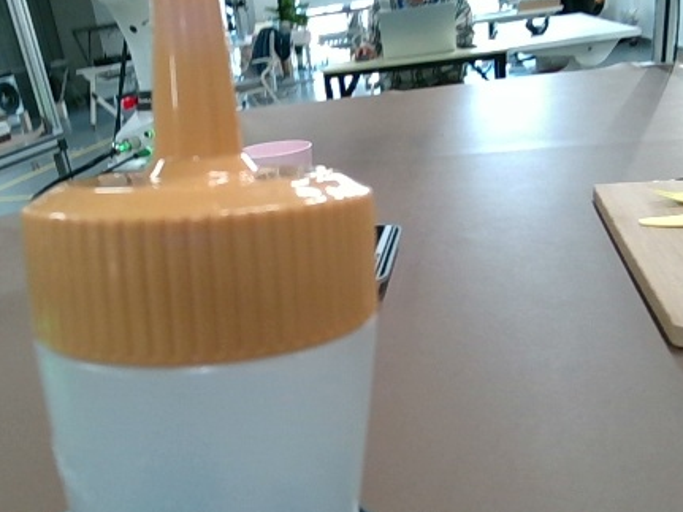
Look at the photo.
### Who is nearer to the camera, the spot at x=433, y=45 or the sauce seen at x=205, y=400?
sauce seen at x=205, y=400

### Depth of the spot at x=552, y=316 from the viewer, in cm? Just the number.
48.1

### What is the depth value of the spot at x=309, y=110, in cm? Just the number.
161.3

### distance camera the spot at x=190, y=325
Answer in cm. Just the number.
7.4

